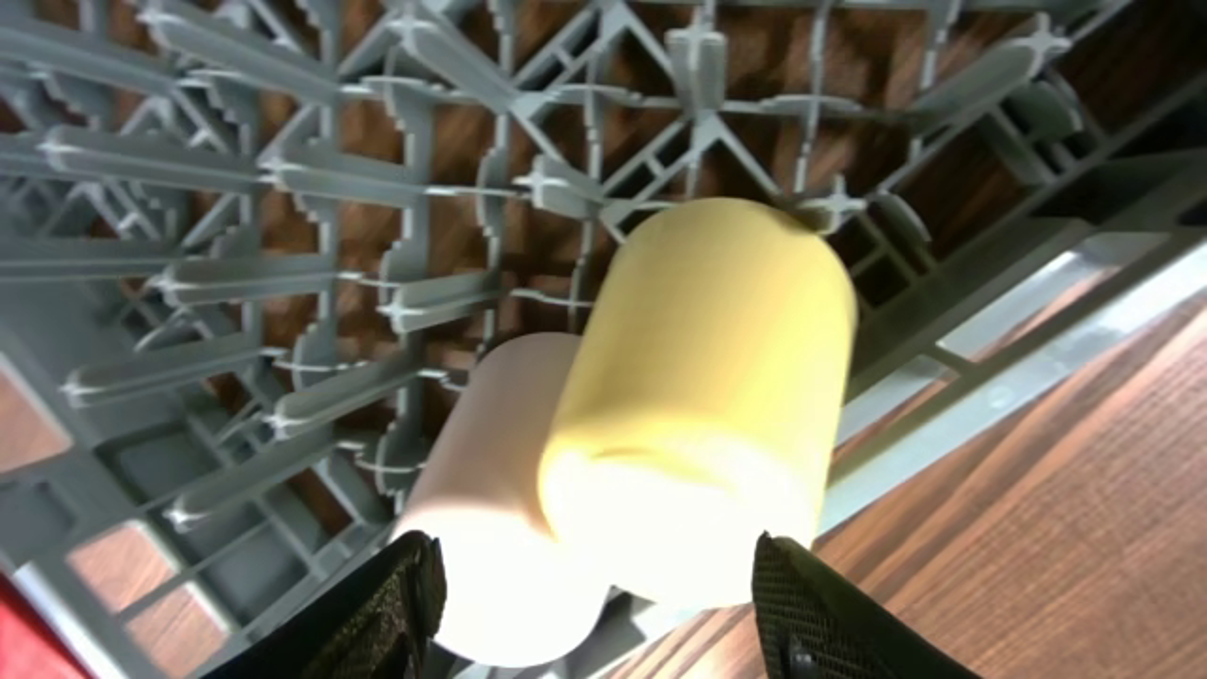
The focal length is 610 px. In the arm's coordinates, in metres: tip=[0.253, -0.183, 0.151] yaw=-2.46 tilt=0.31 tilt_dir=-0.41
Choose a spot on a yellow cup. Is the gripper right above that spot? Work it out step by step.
Yellow cup: pixel (685, 463)
Where the gripper would land: (623, 475)
Offset right in the picture ~ 0.013 m
Offset up in the picture ~ 0.004 m
Picture right, in the arm's axes = (cos(yaw), sin(yaw)) = (cos(-2.46), sin(-2.46)) = (-0.777, -0.630)
Picture up, in the arm's axes = (-sin(yaw), cos(yaw)) = (0.630, -0.777)
Move = offset right * picture right + offset up * picture up = 0.013 * (-0.777, -0.630) + 0.004 * (0.630, -0.777) = (-0.008, -0.011) m
Goal = tip + move = (0.253, -0.183) + (-0.008, -0.011) = (0.245, -0.194) m
Distance to move = sqrt((-0.008)**2 + (-0.011)**2) = 0.014 m
Lined up (within 0.02 m)? 0.014 < 0.02, so yes
